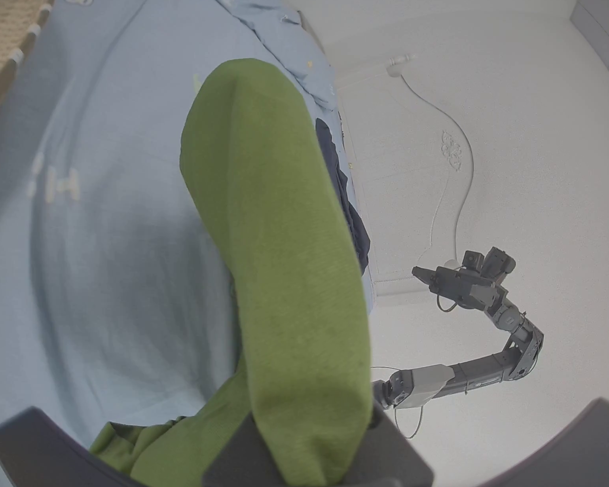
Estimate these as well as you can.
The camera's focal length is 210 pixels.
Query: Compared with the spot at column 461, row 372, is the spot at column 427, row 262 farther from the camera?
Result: Yes
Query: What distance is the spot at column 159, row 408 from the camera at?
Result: About 0.130 metres from the camera.
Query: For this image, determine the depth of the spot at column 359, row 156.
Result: I'd say 1.069 metres.
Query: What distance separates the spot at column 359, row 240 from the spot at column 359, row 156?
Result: roughly 0.596 metres
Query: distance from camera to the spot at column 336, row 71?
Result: Looks like 1.172 metres.
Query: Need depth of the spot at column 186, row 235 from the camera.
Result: About 0.204 metres from the camera.
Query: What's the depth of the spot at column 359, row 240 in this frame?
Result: The depth is 0.730 metres.
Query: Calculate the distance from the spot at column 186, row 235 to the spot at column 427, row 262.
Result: Around 1.018 metres.
